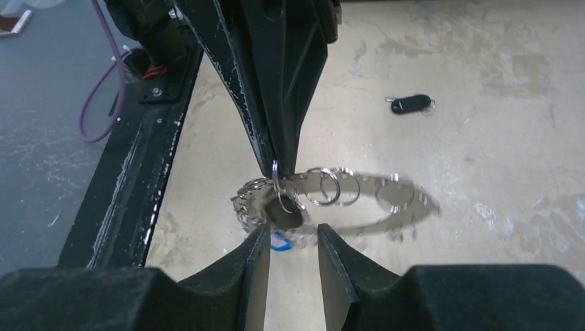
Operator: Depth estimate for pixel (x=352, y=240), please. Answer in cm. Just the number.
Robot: 31.5
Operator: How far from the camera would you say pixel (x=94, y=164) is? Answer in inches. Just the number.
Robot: 16.6
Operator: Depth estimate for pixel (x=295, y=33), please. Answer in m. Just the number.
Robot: 0.151
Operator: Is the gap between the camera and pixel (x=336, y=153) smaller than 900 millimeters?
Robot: yes
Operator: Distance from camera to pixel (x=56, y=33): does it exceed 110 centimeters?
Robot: no
